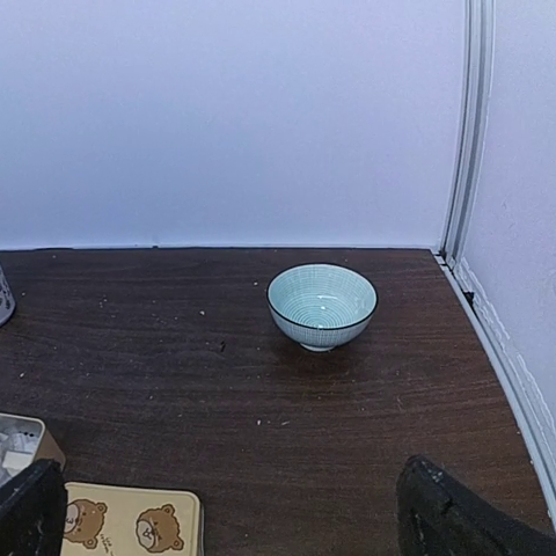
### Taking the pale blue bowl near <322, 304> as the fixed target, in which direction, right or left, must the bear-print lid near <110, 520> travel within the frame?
right

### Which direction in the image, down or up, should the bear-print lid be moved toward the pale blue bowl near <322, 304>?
up

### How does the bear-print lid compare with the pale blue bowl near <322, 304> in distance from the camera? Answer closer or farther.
closer

